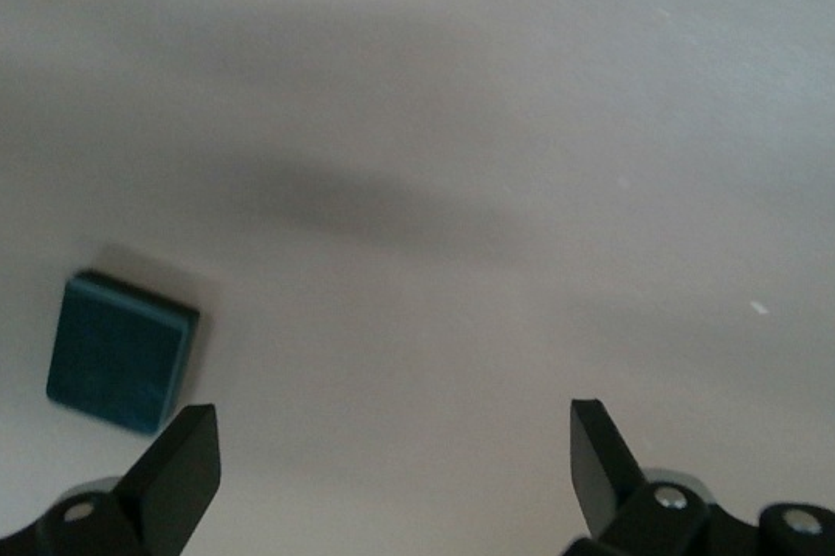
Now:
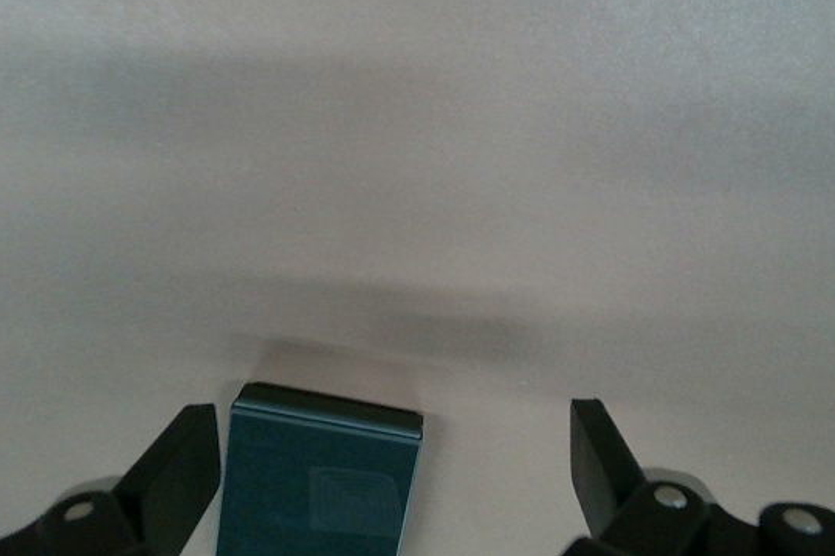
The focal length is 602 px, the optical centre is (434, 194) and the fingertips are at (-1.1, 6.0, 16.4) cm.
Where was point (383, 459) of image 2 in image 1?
[160, 336]
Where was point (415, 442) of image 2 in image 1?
[183, 329]
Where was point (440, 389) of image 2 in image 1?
[213, 297]
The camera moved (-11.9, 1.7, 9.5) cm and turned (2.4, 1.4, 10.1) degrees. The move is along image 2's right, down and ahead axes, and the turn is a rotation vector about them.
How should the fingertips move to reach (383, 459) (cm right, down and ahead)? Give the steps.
Same point in image 1: (160, 336)
Lens distortion: small
Corrected for the turn = (160, 336) rotated by (-2.4, -1.4, -10.1) degrees = (171, 413)
Parallax in x = 171 − 383 = -212 px
Pixels from centre = 171 − 434 = -263 px
Depth = (focal length × move right − pixels from centre × move ahead) / parallax = (602 × (-11.9) − (-263) × 9.5) / (-212) = (-7163.8 − (-2498.5)) / (-212) = -4665.3 / (-212) = 22.0 cm
Right of the camera = (x − centre x) × depth / focal length = (383 − 434) × 22.0 / 602 = -1.9 cm
Down from the camera = (y − centre y) × depth / focal length = (459 − 194) × 22.0 / 602 = 9.7 cm
Offset = (right, down, depth) − fingertips = (-1.9, 9.7, 22.0) − (-1.1, 6.0, 16.4) = (-0.8, 3.7, 5.6) cm
If I closed now, would that point be between the fingertips? no
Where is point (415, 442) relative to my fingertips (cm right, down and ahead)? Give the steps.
Same point in image 1: (183, 329)
Lens distortion: small
Corrected for the turn = (183, 329) rotated by (-2.4, -1.4, -10.1) degrees = (193, 402)
Parallax in x = 193 − 415 = -222 px
Pixels from centre = 193 − 434 = -241 px
Depth = (focal length × move right − pixels from centre × move ahead) / parallax = (602 × (-11.9) − (-241) × 9.5) / (-222) = (-7163.8 − (-2289.5)) / (-222) = -4874.3 / (-222) = 22.0 cm
Right of the camera = (x − centre x) × depth / focal length = (415 − 434) × 22.0 / 602 = -0.7 cm
Down from the camera = (y − centre y) × depth / focal length = (442 − 194) × 22.0 / 602 = 9.1 cm
Offset = (right, down, depth) − fingertips = (-0.7, 9.1, 22.0) − (-1.1, 6.0, 16.4) = (0.4, 3.1, 5.6) cm
If I closed now, would that point be between the fingertips? no
